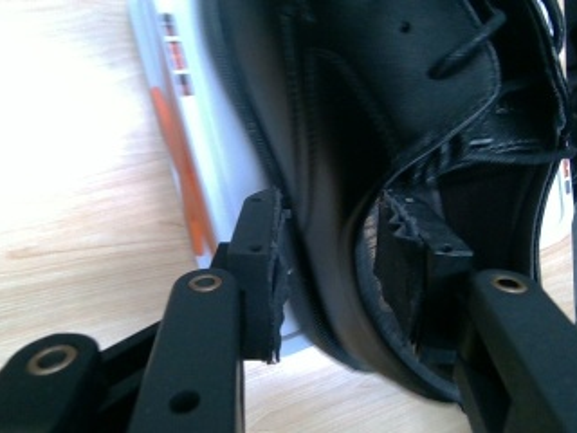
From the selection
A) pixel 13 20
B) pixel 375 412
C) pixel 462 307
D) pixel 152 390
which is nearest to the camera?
pixel 152 390

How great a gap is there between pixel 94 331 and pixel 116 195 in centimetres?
11.7

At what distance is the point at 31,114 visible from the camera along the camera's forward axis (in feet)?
0.992

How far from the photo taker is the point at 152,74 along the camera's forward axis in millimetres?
322

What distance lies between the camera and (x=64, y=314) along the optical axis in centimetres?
32.4

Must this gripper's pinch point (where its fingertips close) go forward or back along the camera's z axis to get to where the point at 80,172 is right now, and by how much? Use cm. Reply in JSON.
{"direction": "forward", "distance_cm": 20.6}

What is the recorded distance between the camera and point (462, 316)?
76 mm

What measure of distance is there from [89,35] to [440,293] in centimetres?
33.6

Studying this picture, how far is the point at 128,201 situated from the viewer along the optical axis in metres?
0.333

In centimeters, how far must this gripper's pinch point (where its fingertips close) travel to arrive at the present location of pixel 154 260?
26.9

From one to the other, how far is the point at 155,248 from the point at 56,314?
94 mm

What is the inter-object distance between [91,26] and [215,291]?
321 millimetres

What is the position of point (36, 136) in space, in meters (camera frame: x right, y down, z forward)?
(-0.196, -0.063, 0.305)

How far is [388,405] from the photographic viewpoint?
453mm

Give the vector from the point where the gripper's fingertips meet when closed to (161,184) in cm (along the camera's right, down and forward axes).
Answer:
(-12.1, -2.9, 22.9)

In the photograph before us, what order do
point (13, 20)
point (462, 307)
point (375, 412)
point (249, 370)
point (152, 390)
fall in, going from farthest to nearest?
point (375, 412) → point (249, 370) → point (13, 20) → point (462, 307) → point (152, 390)

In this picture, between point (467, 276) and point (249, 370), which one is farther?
point (249, 370)

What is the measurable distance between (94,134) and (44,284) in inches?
5.04

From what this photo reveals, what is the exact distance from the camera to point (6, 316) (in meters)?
0.311

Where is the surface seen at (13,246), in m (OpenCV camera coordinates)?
(-0.216, 0.023, 0.308)

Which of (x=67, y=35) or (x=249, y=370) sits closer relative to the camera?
(x=67, y=35)

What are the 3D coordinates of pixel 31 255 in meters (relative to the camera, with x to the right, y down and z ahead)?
(-0.205, 0.031, 0.312)

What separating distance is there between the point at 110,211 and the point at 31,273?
7.7 cm

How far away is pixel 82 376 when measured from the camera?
5.5 cm

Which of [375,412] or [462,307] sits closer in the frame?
[462,307]

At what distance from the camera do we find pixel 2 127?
0.297m

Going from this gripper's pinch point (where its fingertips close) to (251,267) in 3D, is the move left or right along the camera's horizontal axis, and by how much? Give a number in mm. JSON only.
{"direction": "left", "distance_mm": 18}
